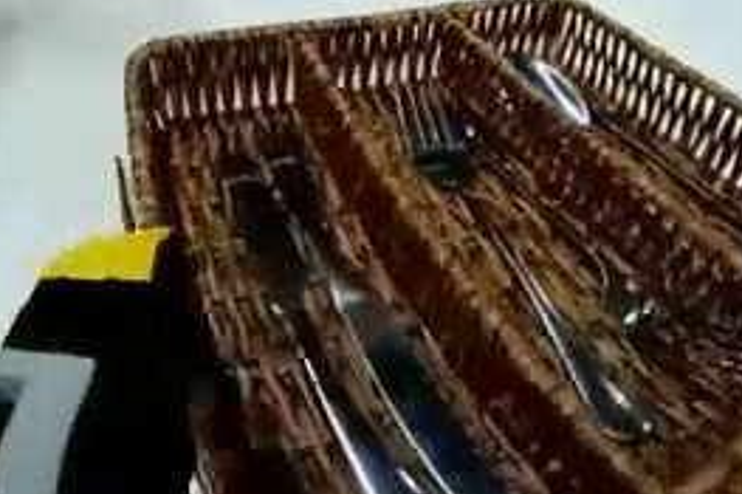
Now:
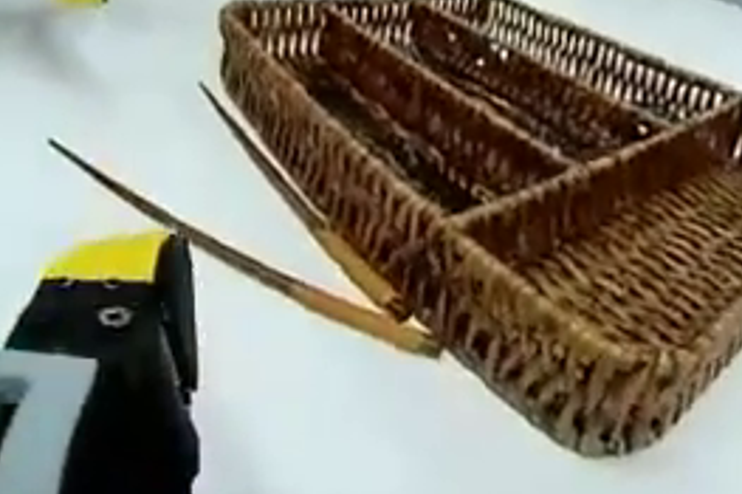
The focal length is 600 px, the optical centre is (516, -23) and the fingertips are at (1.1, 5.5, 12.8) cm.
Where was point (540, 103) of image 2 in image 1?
[600, 207]
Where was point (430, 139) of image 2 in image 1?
[409, 305]
